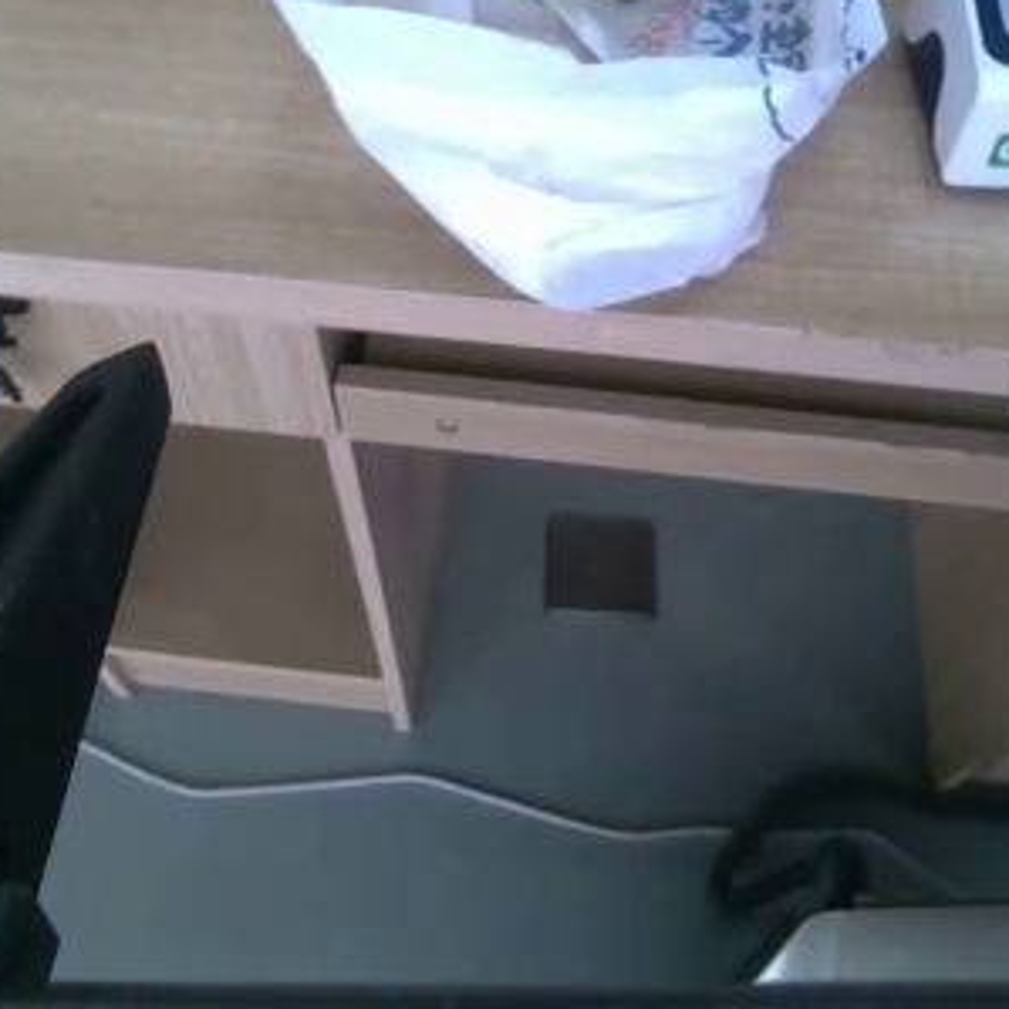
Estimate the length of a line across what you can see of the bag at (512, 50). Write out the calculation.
Real size ≈ 22.7 cm
Edges: (305, 50), (875, 50)
Apparent size = 875 − 305 = 570 px
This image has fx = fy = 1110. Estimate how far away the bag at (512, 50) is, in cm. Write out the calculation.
Distance = focal length × real size / apparent size = 1110 × 22.7 / 570 = 44.2 cm
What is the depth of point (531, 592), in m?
1.150
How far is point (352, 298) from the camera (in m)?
0.451
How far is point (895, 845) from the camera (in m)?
1.020
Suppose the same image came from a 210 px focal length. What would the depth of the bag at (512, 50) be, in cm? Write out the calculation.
Distance = focal length × real size / apparent size = 210 × 22.7 / 570 = 8.4 cm
